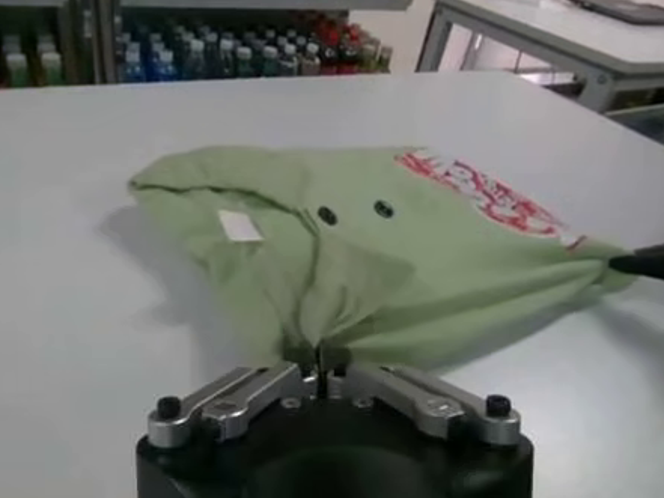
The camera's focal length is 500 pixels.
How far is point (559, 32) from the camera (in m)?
1.129
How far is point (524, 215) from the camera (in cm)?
39.0
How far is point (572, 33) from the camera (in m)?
1.137
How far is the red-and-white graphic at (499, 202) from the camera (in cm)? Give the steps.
Actual span ~ 15.3 cm
Endpoints: (413, 150), (572, 247)
Span in pixels = sqrt((572 - 413)**2 + (247 - 150)**2) = 186 px
Distance from the camera = focal length * actual span / span in pixels = 500 * 15.3 / 186 = 41.1 cm
